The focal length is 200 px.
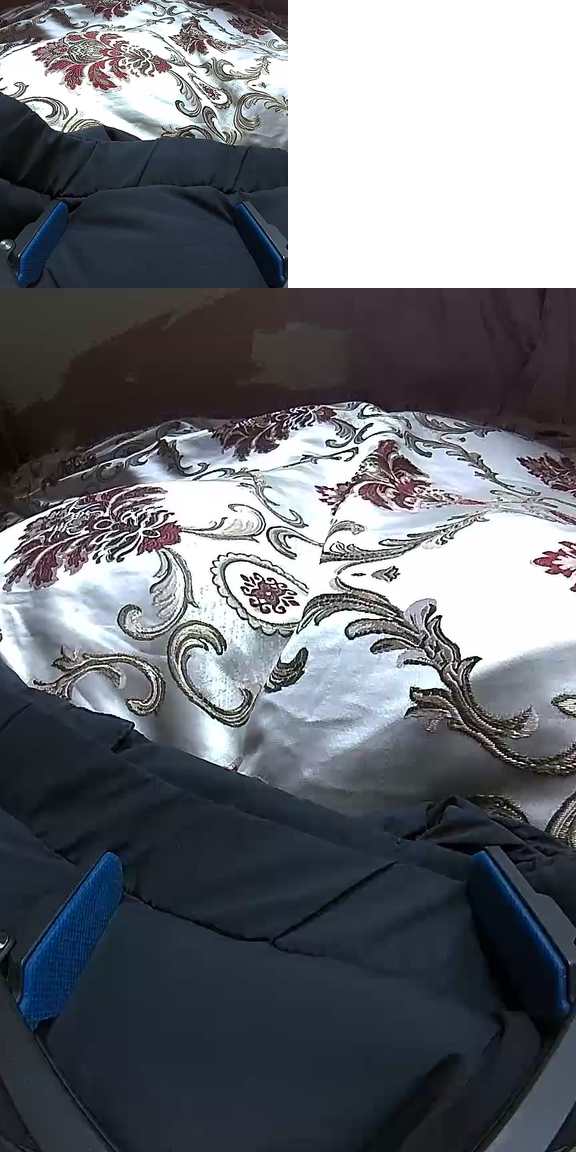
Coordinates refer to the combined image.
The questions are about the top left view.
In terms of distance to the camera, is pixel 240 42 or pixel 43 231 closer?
pixel 43 231

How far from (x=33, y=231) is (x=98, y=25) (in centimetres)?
49.4

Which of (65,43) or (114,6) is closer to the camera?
(65,43)

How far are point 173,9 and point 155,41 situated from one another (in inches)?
9.03

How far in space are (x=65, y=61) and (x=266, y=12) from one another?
3.010 feet

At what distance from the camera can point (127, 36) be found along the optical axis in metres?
0.280

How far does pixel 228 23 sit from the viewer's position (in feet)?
1.585

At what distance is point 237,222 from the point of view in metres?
0.097

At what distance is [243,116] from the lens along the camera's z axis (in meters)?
0.244

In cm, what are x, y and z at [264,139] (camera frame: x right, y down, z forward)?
(15.2, -0.7, 22.0)

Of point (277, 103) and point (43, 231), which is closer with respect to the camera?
point (43, 231)

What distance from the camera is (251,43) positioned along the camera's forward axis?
41.9 cm

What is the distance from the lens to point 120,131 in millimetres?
161

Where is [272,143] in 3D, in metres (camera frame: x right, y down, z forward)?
(0.162, 0.000, 0.215)

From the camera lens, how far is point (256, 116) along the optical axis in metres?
0.233

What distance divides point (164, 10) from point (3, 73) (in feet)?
1.398

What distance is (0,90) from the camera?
0.563 ft
